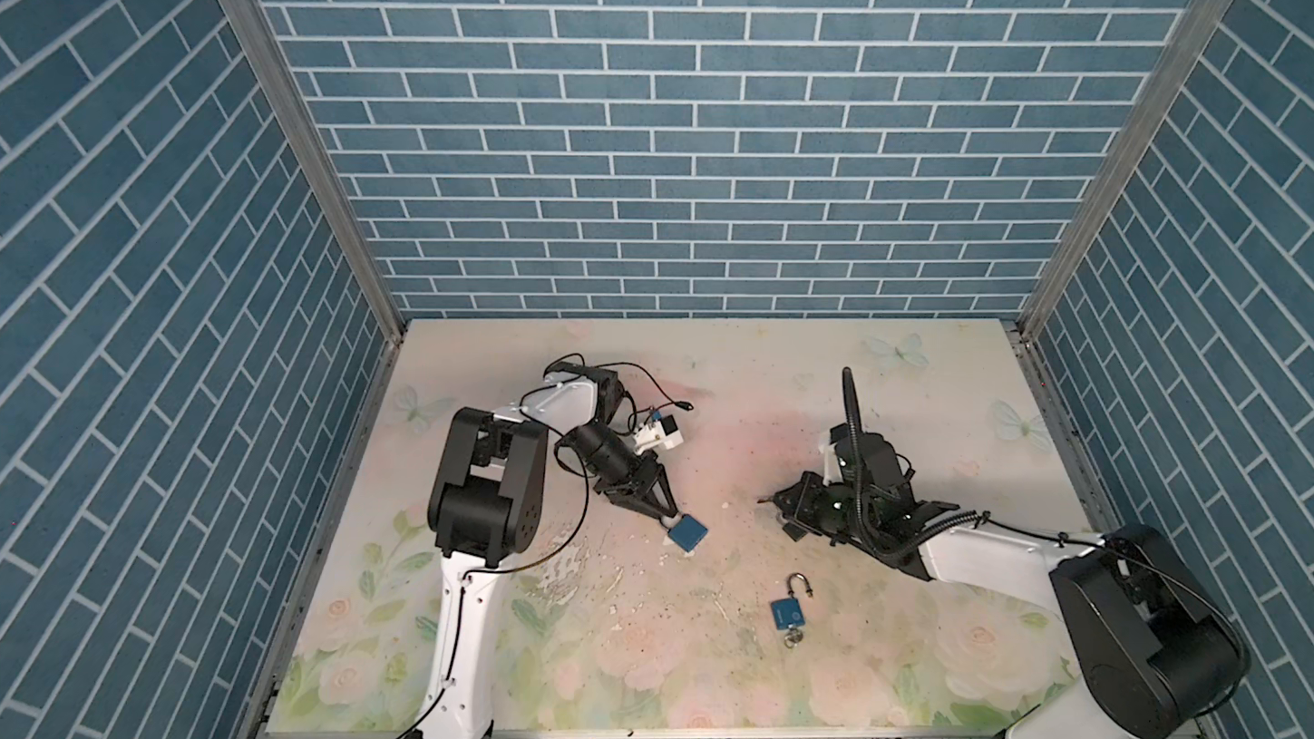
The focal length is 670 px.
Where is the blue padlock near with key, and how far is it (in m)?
(787, 613), 0.883 m
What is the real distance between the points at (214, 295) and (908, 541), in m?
0.837
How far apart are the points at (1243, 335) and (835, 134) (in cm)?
57.3
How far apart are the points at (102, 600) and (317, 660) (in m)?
0.274
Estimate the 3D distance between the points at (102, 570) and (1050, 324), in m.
1.398
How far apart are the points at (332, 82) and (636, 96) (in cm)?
41.7
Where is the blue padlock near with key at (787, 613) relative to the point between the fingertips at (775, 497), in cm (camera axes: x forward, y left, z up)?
-5.2, -0.9, -14.5
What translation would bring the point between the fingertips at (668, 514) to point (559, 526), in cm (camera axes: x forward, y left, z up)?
0.6, 16.1, -1.8
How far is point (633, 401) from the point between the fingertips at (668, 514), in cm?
17.3
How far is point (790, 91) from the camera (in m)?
0.929
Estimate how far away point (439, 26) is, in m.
0.862
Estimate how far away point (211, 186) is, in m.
0.800
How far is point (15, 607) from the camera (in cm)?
56.1
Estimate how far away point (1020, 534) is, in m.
0.584
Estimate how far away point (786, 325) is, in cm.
124.7
